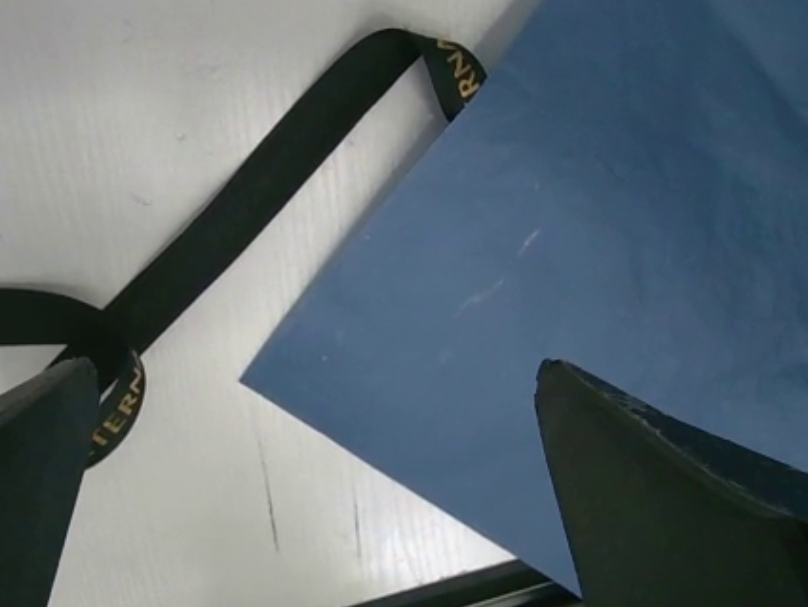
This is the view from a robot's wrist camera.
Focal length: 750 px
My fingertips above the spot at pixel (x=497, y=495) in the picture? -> yes
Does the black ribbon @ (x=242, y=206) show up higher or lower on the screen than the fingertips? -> higher
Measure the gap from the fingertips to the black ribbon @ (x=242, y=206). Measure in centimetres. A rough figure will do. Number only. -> 16
